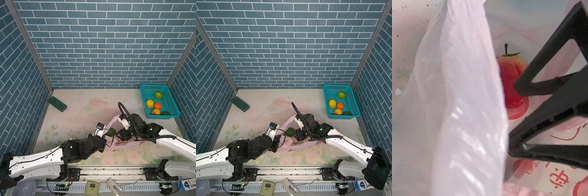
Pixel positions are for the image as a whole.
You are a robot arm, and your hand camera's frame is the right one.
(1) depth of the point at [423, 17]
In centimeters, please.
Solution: Its depth is about 42.7 cm.
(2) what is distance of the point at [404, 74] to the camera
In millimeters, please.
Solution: Roughly 356 mm.
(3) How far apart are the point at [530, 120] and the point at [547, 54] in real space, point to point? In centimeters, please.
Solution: I get 6.6 cm.
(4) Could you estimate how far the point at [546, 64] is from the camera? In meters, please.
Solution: The point at [546, 64] sits about 0.200 m away.
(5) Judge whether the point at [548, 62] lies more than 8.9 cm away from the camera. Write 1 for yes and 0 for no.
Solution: 1
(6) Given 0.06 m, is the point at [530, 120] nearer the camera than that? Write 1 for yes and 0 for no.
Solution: 0
